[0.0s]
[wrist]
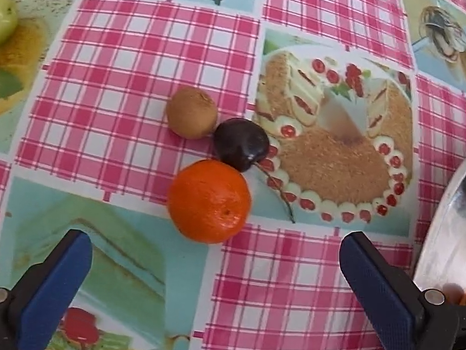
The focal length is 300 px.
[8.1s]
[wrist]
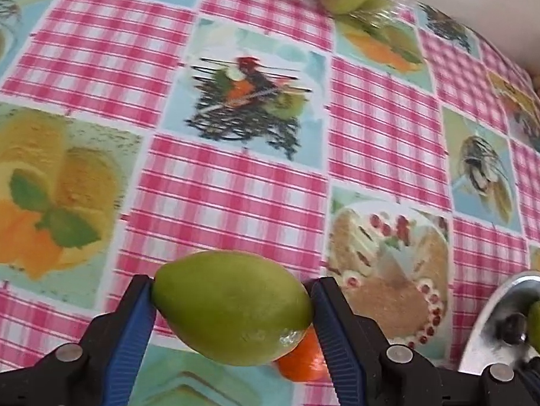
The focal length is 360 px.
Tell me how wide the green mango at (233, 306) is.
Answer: About 47 mm.
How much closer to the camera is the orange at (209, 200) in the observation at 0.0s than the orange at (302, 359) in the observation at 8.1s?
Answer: 50 mm.
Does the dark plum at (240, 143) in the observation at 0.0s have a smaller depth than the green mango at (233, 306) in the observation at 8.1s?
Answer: No.
